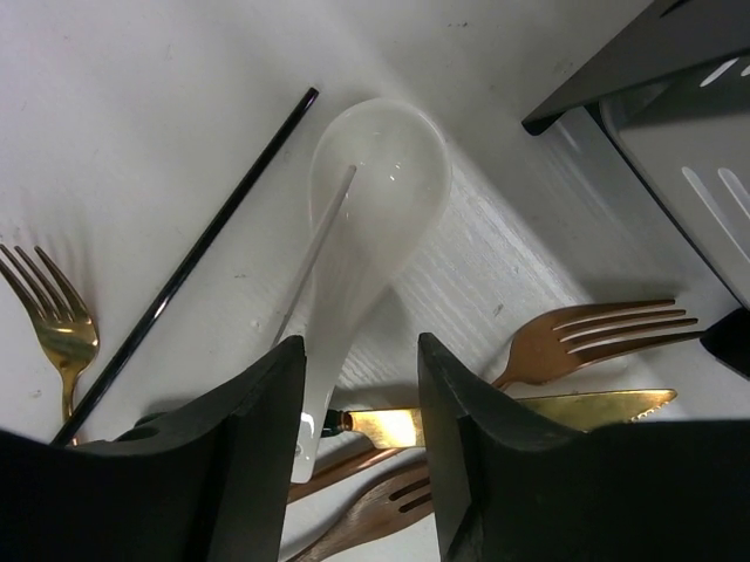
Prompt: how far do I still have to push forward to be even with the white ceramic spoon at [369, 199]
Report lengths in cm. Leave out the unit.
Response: 3.9

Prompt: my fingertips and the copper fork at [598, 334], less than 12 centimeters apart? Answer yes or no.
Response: yes

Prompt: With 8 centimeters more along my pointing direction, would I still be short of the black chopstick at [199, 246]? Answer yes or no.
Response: no

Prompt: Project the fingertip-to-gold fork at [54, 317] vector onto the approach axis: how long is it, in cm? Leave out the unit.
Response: 2.0

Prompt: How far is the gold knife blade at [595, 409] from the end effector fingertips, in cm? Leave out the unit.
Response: 8.6

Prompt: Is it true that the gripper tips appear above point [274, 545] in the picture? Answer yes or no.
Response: yes

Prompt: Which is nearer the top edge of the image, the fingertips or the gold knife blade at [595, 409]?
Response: the fingertips

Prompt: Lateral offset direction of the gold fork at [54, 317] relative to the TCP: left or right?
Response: left

